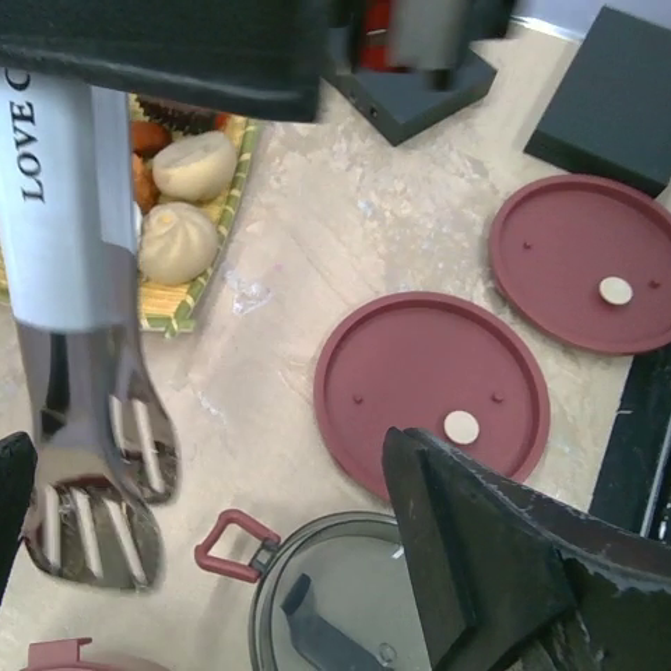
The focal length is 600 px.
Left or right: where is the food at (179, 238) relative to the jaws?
Left.
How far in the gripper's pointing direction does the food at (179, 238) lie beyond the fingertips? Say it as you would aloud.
Twenty-two centimetres.
